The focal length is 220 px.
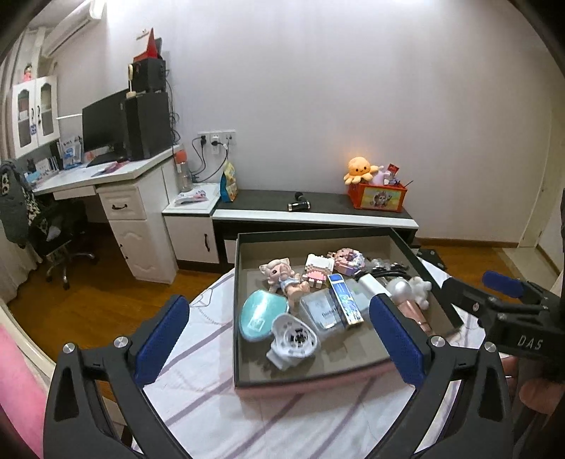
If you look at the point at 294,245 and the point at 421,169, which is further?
the point at 421,169

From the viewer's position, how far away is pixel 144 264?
1.124 metres

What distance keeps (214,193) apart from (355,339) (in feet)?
3.836

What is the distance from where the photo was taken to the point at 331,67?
0.960 m

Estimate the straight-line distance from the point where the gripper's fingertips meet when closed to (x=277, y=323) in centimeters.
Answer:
10.5

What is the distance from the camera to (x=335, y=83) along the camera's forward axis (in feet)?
3.318

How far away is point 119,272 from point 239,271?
1.458 metres

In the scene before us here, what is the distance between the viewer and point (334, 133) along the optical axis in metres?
1.187

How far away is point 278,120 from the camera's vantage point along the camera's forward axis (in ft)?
3.810

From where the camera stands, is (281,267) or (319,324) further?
(281,267)

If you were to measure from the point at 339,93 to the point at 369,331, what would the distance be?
1256 mm

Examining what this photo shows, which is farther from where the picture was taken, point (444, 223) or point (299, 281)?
point (444, 223)

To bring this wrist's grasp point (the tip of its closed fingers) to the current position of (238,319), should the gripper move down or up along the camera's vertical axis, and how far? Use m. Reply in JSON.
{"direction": "down", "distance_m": 0.064}

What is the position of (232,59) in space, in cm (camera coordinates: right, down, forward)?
(-26.1, -100.3, 94.7)

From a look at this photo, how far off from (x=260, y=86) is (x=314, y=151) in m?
0.518

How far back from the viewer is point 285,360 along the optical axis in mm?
196

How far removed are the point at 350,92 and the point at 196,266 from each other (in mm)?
1437

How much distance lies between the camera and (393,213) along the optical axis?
118.2cm

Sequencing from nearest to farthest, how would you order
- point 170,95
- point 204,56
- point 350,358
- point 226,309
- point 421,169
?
point 350,358 < point 226,309 < point 204,56 < point 170,95 < point 421,169

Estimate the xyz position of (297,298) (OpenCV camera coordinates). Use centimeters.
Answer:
(2.5, 8.4, 26.6)

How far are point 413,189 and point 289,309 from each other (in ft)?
4.955

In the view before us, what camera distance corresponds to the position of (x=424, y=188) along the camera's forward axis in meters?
1.318

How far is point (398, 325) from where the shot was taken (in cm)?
7.7

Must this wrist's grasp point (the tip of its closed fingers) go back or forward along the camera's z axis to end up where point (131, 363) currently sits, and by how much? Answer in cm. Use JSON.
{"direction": "back", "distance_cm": 7.6}

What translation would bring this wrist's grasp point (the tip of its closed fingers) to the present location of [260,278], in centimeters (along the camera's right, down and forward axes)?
(-2.6, 3.8, 20.4)

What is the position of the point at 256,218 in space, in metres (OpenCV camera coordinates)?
(-0.105, -0.070, 1.103)

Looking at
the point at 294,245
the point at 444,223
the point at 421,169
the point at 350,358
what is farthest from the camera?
the point at 444,223
